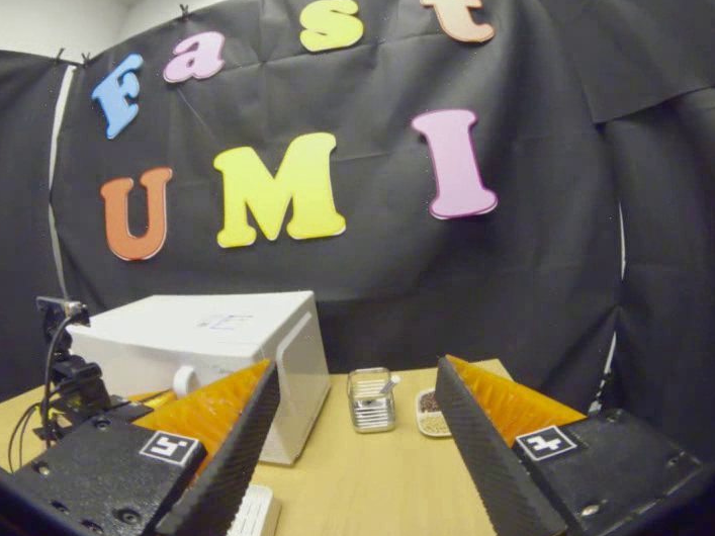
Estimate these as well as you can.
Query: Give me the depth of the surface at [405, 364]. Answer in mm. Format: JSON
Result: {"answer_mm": 796}
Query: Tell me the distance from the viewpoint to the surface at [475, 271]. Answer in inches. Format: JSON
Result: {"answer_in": 28.7}
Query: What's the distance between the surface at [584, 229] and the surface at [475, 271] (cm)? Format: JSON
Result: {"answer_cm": 31.1}
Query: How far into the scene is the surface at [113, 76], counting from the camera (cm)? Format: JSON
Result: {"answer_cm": 71.1}
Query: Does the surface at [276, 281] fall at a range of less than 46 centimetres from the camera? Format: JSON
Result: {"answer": false}
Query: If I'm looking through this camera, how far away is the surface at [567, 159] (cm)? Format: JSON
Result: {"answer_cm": 62.8}
